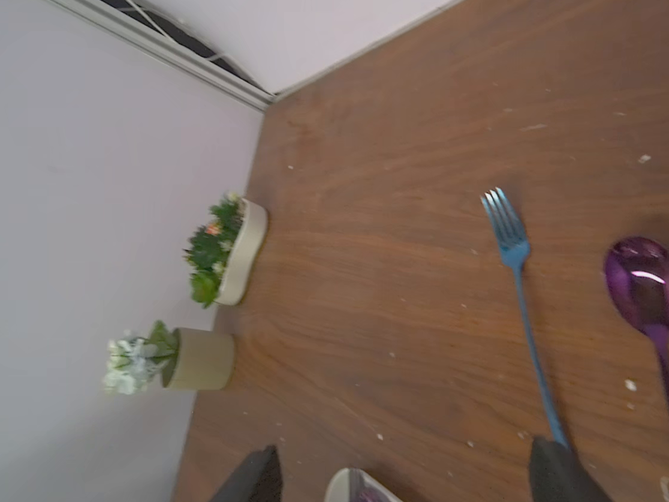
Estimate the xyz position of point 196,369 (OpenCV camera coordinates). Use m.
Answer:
(-0.194, 0.159, 0.617)

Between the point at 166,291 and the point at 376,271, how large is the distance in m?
0.484

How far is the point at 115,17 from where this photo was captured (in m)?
0.700

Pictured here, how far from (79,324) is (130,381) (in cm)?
20.1

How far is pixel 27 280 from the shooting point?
658mm

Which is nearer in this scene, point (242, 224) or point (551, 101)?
point (551, 101)

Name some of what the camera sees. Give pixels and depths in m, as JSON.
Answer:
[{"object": "purple spoon", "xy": [644, 283], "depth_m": 0.202}, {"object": "blue fork", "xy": [514, 264], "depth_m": 0.286}]

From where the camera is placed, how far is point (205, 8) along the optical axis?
61.2 centimetres

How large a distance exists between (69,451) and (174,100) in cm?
56.5

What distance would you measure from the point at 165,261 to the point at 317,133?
1.195 ft

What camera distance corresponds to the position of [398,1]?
1.534 feet

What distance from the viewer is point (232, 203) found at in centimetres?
66.9

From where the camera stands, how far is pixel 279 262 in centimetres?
60.7

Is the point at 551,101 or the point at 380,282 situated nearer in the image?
the point at 551,101

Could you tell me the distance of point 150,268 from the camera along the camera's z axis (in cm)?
75.0

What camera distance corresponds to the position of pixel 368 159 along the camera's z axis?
1.585 ft

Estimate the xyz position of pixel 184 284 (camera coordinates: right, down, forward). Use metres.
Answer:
(-0.268, 0.056, 0.779)

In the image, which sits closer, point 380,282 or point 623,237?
point 623,237
